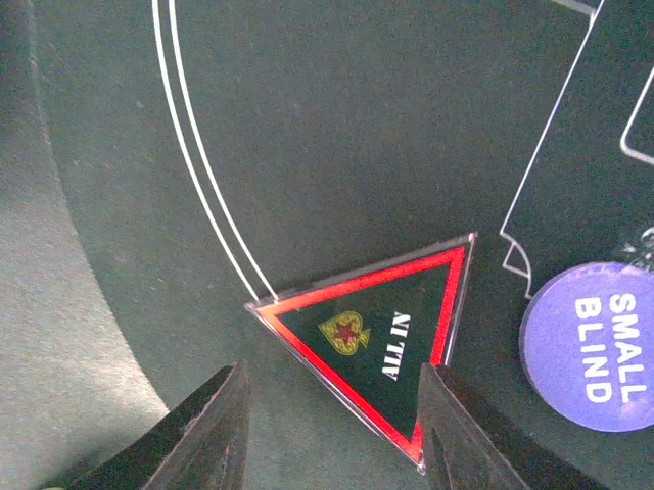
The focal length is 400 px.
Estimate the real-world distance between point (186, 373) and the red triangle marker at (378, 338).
about 2.5 inches
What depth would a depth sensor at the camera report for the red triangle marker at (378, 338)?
about 4.7 inches
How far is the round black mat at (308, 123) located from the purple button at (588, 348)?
about 4.1 inches
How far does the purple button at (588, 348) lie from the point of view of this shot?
about 4.3 inches
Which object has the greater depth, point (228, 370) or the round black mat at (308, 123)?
the round black mat at (308, 123)
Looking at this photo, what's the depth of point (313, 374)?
about 4.8 inches
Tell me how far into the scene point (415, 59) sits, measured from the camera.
about 4.8 inches
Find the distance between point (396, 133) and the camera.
about 4.8 inches
